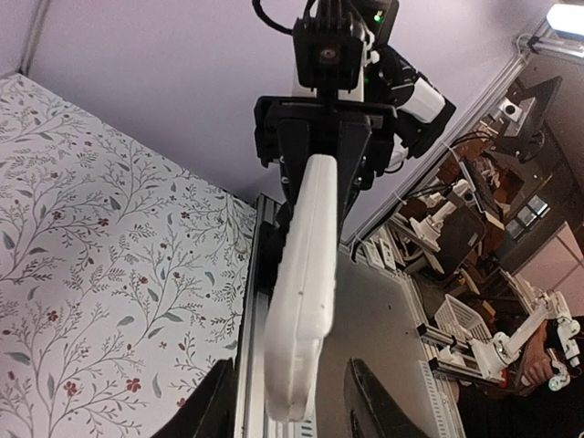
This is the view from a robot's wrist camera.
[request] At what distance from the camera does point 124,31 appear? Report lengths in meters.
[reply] 0.540 m
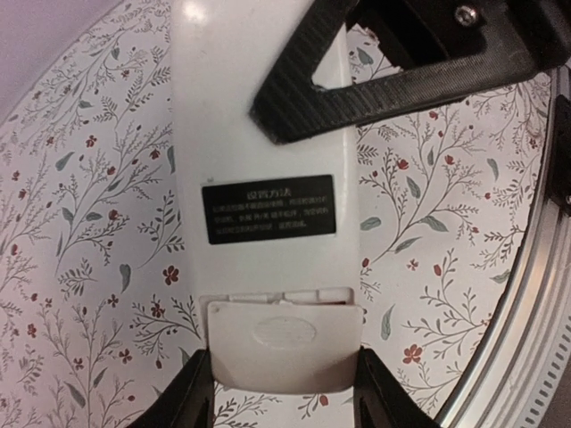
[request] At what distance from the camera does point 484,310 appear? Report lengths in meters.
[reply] 0.236 m
